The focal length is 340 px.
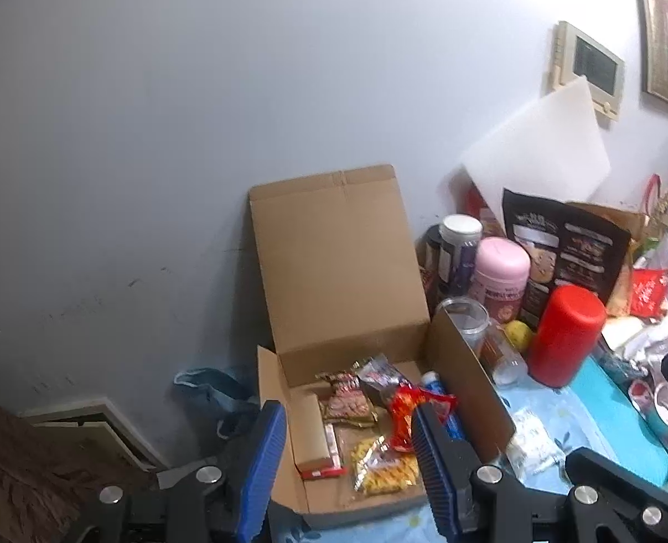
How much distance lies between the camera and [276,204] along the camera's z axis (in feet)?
1.62

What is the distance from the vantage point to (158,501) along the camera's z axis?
0.06m

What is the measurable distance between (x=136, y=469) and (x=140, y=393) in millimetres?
233

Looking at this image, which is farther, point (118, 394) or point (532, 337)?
point (118, 394)

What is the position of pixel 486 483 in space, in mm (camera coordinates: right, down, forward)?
(37, 49, 64)

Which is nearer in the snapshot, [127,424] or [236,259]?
[236,259]

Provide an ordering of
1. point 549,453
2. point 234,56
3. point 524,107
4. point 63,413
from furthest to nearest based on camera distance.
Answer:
point 63,413 → point 524,107 → point 234,56 → point 549,453

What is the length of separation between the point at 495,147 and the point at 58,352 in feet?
3.13

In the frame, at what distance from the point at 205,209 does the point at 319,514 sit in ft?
1.46

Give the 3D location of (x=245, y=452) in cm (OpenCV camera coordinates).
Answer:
(-2.5, 4.9, 8.2)

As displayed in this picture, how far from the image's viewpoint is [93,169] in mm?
415

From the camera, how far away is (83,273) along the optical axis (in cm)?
49.0

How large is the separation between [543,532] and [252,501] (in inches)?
2.83

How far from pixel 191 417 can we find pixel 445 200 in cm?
74.0

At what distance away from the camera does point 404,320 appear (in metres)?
0.48

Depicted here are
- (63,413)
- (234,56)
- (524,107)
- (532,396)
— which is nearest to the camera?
(234,56)

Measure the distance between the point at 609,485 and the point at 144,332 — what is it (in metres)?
0.69

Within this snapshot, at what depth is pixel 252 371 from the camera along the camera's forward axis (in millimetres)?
665

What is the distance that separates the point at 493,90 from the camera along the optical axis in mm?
473

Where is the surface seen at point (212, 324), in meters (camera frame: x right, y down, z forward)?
(-0.229, 0.094, 0.606)

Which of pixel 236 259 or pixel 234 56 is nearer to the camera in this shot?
pixel 234 56

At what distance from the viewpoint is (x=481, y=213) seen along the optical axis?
57.0cm

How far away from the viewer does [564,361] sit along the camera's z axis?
0.42 meters
